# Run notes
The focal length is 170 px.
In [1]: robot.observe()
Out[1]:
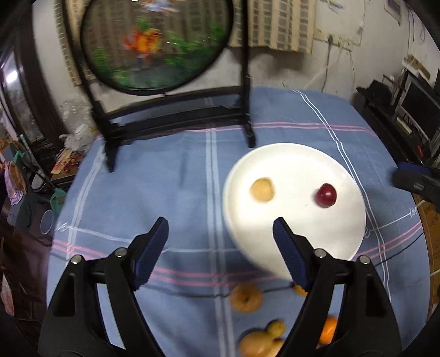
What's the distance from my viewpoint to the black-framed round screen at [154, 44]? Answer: 222 millimetres
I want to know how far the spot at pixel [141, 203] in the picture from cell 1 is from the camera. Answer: 285 millimetres
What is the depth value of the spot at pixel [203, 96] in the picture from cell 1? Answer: 326 millimetres
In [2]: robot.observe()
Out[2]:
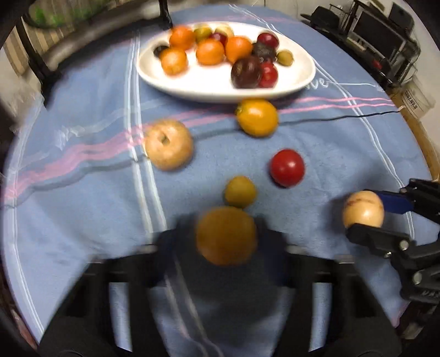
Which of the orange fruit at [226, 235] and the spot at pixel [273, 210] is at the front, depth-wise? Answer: The orange fruit at [226, 235]
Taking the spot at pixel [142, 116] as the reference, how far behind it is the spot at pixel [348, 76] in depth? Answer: 46 millimetres
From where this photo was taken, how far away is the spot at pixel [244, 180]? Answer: 132 millimetres
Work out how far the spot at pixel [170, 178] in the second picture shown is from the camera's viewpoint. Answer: 150 millimetres
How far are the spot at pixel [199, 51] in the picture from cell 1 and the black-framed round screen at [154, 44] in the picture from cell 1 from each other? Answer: 86 millimetres
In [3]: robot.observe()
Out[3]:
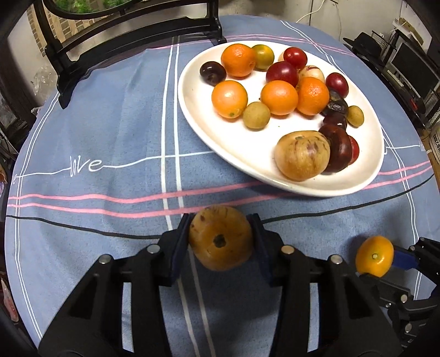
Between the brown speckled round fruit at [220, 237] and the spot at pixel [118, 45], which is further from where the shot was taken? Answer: The spot at pixel [118, 45]
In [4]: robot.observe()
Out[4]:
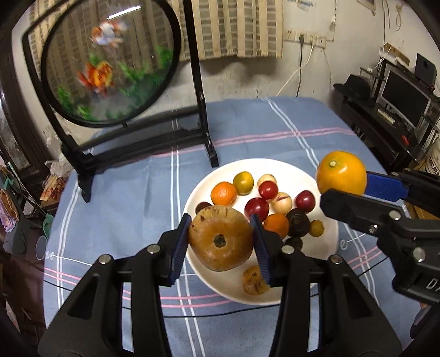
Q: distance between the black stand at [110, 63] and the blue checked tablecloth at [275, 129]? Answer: 404 millimetres
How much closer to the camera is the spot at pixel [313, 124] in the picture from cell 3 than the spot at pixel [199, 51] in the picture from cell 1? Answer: 90 millimetres
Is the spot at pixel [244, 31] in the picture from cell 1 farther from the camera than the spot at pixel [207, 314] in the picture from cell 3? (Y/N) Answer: Y
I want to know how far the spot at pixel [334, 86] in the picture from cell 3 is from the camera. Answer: 162 millimetres
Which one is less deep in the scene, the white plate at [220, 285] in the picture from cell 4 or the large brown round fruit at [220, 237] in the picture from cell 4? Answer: The large brown round fruit
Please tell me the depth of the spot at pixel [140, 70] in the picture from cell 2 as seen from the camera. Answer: 160 millimetres
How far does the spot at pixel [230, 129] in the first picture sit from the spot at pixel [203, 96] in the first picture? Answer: 112 millimetres
